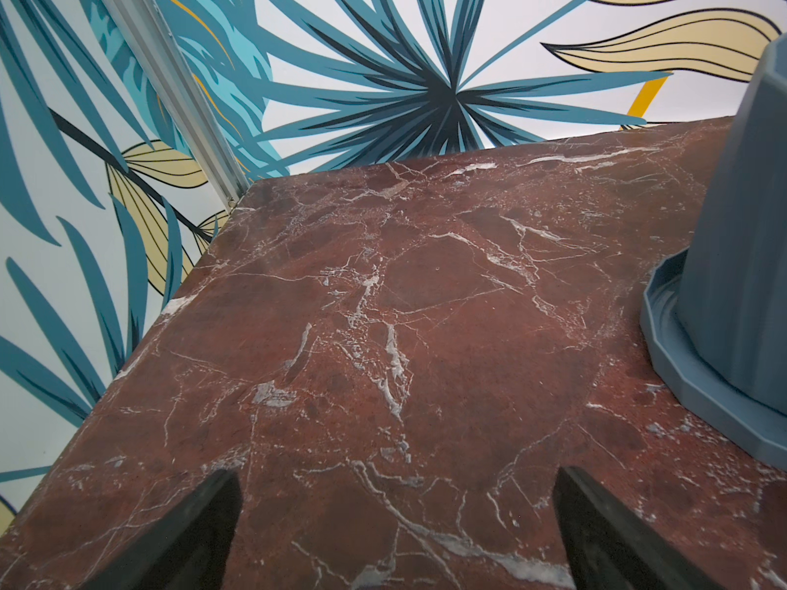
The approach depth from the fingertips to the blue pot at (782,256) is about 1.8 inches.
The up/down move of the end effector in its own frame that lines it up with the blue pot at (782,256) is 1.8 inches up.
